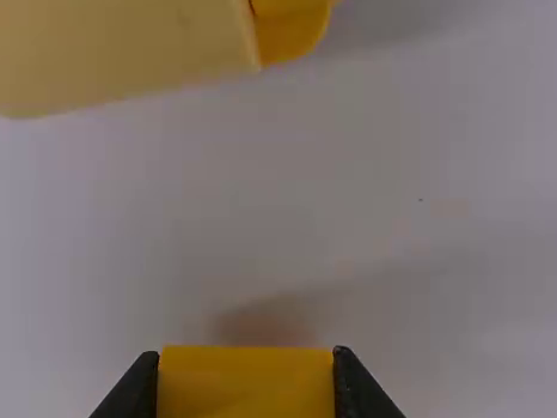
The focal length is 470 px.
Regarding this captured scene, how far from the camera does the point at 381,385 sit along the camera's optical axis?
10.9 centimetres

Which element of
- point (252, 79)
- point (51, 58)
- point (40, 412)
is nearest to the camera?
point (51, 58)

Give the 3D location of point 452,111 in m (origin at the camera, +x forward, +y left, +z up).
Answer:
(0.080, -0.029, 0.016)

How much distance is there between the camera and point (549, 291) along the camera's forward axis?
3.82 inches

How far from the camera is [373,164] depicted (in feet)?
0.28

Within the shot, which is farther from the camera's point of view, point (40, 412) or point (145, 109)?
point (40, 412)

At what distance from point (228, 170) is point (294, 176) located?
0.01 meters

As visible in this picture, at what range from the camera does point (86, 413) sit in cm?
11.5

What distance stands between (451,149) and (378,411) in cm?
4.5

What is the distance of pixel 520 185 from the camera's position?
0.09 meters

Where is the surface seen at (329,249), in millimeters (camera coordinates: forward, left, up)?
(93, -10, -8)

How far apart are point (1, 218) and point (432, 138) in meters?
0.08

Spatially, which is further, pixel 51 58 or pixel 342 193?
pixel 342 193

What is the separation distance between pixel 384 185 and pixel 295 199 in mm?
16

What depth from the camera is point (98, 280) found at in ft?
0.32

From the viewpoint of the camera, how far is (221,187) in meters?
0.09

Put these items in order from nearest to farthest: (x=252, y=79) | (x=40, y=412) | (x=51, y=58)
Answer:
(x=51, y=58) → (x=252, y=79) → (x=40, y=412)

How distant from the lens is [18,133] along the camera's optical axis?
81mm

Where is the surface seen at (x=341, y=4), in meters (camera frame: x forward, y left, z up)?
(0.072, -0.010, 0.031)

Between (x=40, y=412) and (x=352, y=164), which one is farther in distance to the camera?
(x=40, y=412)

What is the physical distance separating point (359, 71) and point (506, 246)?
0.04m

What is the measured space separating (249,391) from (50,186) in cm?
5.3

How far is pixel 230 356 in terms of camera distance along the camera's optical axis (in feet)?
0.30
